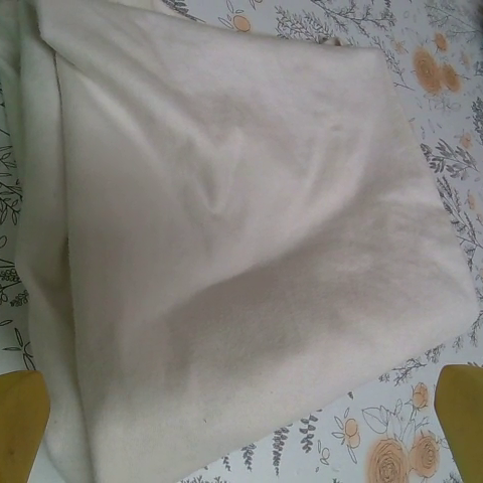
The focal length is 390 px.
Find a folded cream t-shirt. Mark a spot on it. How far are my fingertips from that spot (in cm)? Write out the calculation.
Where the fingertips would meet: pixel (241, 385), depth ≈ 9.4 cm
Folded cream t-shirt: pixel (230, 231), depth ≈ 19.4 cm
Ahead = object depth − fingertip depth = 19.4 − 9.4 = 10.0 cm
Right of the fingertips ≈ -0.3 cm
Down from the fingertips ≈ -3.9 cm
Distance = √(ahead² + right² + down²) = √(10.0² + (-0.3)² + (-3.9)²) = 10.7 cm
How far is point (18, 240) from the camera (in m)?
0.143
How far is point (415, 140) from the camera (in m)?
0.268
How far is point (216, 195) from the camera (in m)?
0.188
